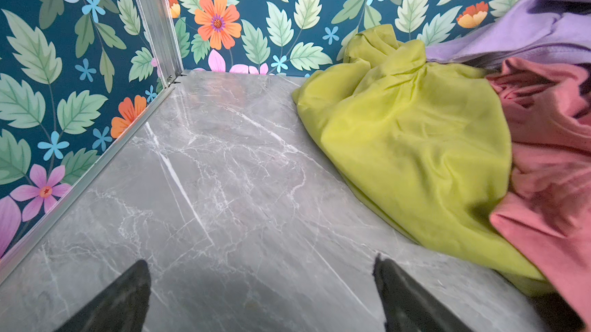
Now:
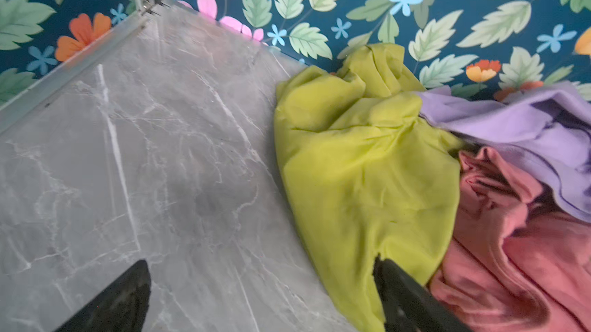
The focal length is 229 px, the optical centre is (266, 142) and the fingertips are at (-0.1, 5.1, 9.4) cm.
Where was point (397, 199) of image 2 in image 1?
[440, 127]
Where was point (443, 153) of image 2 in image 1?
[467, 78]
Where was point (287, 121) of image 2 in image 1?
[310, 109]
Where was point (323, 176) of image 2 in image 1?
[359, 135]
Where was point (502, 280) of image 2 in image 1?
[586, 145]
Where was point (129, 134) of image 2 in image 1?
[181, 161]
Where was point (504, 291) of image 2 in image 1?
out of view
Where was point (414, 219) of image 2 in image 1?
[464, 134]
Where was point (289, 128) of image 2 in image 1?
[314, 111]
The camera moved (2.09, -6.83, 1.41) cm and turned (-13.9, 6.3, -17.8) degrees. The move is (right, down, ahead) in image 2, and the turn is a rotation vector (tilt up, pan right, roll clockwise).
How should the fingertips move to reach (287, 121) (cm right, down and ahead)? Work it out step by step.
Match in image 1: (310, 109)
Lens distortion: small
Corrected for the turn = (310, 109) rotated by (13.9, -6.3, 17.8) degrees = (304, 63)
Disparity in y = 63 - 121 = -58 px
Pixels from centre = 63 - 142 = -79 px
Depth = (focal length * move down - pixels from centre * move ahead) / disparity = (229 * (-6.83) - (-79) * 1.41) / (-58) = (-1564.07 - (-111.39)) / (-58) = -1452.68 / (-58) = 25.0 cm
Right of the camera ~ 2.2 cm
Down from the camera ~ -2.1 cm
Offset = (right, down, depth) - fingertips = (2.2, -2.1, 25.0) - (-0.1, 5.1, 9.4) = (2.3, -7.2, 15.6) cm
Is that point where the fingertips would close? no
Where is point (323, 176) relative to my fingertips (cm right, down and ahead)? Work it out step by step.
Match in image 1: (359, 135)
Lens distortion: small
Corrected for the turn = (359, 135) rotated by (13.9, -6.3, 17.8) degrees = (339, 105)
Disparity in y = 105 - 176 = -71 px
Pixels from centre = 105 - 142 = -37 px
Depth = (focal length * move down - pixels from centre * move ahead) / disparity = (229 * (-6.83) - (-37) * 1.41) / (-71) = (-1564.07 - (-52.17)) / (-71) = -1511.9 / (-71) = 21.3 cm
Right of the camera ~ 5.3 cm
Down from the camera ~ 3.0 cm
Offset = (right, down, depth) - fingertips = (5.3, 3.0, 21.3) - (-0.1, 5.1, 9.4) = (5.4, -2.1, 11.9) cm
Is that point where the fingertips would close? no
